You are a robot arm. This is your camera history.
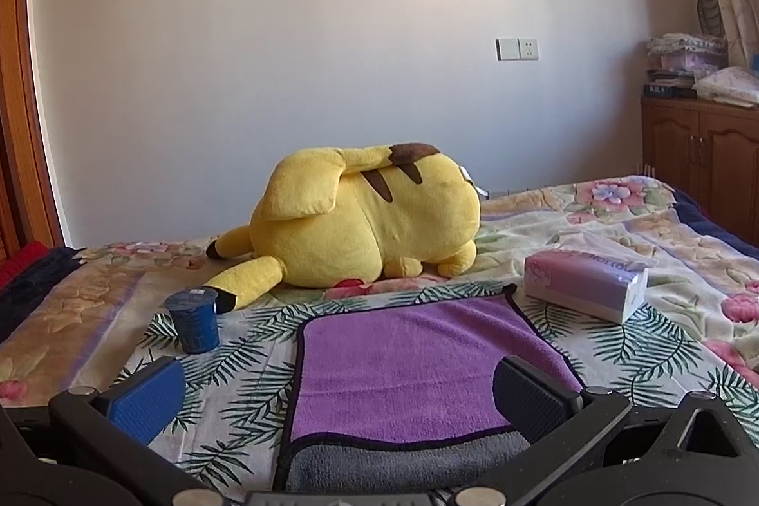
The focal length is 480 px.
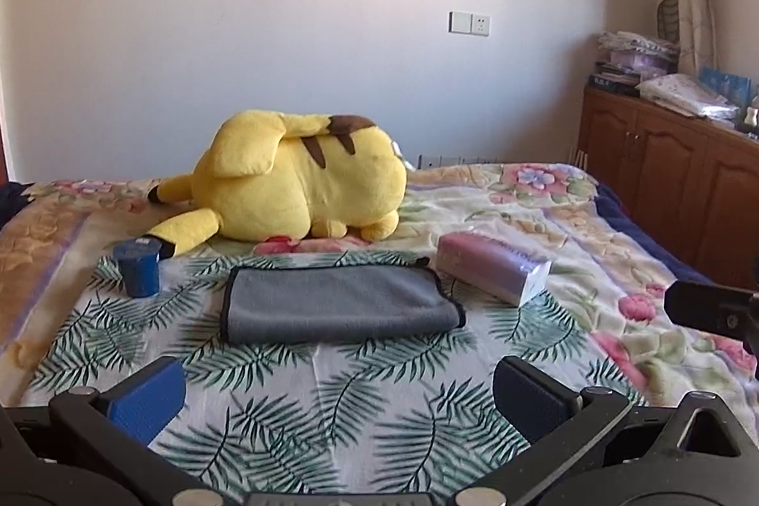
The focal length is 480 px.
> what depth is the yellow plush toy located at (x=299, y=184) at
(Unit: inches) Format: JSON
{"answer_in": 31.5}
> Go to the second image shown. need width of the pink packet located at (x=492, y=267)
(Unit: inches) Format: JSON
{"answer_in": 3.0}
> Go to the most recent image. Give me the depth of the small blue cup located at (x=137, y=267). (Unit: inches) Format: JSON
{"answer_in": 22.7}
